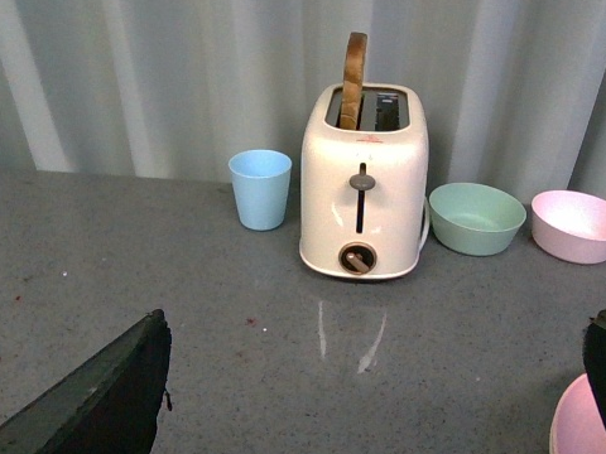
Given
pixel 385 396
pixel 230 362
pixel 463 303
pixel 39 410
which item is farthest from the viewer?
pixel 463 303

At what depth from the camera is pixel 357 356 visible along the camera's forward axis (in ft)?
1.522

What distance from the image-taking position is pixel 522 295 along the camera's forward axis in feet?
1.759

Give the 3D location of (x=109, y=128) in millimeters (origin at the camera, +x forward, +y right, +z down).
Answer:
(773, -292, -150)

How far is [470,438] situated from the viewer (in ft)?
1.269

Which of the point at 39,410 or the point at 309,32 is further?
the point at 309,32

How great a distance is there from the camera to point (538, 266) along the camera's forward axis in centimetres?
58.1

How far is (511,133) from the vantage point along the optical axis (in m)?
0.683

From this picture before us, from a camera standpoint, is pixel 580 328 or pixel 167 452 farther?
pixel 580 328

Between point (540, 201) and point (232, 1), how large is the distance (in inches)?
18.22

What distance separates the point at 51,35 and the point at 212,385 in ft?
1.747

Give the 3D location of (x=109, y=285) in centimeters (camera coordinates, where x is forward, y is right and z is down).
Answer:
(55.5, -20.9, 6.3)

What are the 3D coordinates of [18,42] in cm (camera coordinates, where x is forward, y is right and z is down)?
(67.3, -37.2, -24.2)

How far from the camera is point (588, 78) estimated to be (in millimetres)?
587

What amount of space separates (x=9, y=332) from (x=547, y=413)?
19.46 inches

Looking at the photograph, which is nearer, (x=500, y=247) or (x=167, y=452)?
(x=167, y=452)

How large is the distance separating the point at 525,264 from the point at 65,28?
67.2cm

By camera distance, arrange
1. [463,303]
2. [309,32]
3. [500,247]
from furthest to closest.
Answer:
1. [309,32]
2. [500,247]
3. [463,303]

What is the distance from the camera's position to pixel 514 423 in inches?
15.65

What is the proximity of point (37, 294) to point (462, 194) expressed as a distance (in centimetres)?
53.0

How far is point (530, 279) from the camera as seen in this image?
0.562m

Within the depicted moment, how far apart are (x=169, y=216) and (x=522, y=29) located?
51.2cm

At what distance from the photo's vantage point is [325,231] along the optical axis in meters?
0.514
